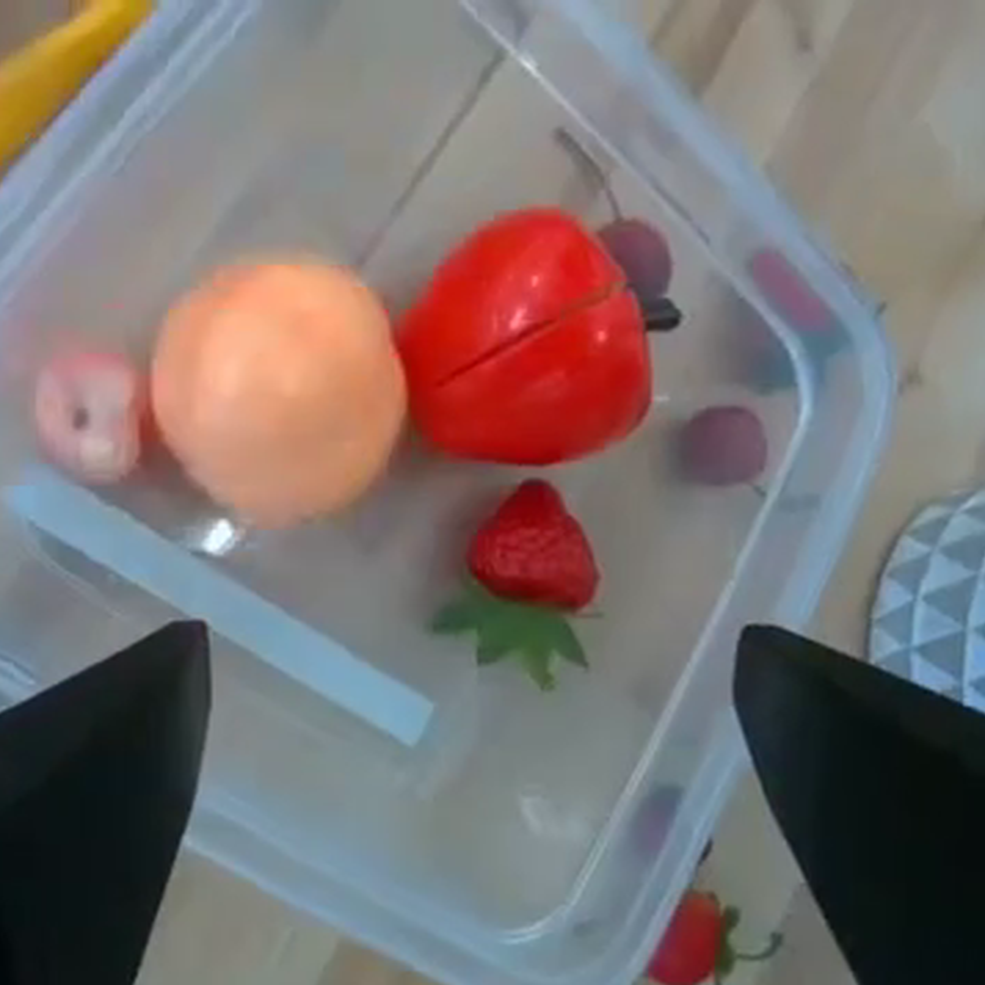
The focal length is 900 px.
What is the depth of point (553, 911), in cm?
24.1
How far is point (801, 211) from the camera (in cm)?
29.2
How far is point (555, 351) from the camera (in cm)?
19.0
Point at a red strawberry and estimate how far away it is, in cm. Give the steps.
Location: (533, 566)
Endpoints: (501, 657), (570, 513)
Apparent span = √((570 - 501)² + (657 - 513)²) = 160 px
Actual span ≈ 3.9 cm
Depth = focal length · actual span / apparent span = 900 · 3.9 / 160 = 21.9 cm
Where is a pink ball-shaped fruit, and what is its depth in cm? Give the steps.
Location: (724, 442)
Endpoints: (680, 445), (765, 445)
Apparent span = 765 - 680 = 85 px
Actual span ≈ 2.4 cm
Depth = focal length · actual span / apparent span = 900 · 2.4 / 85 = 25.4 cm
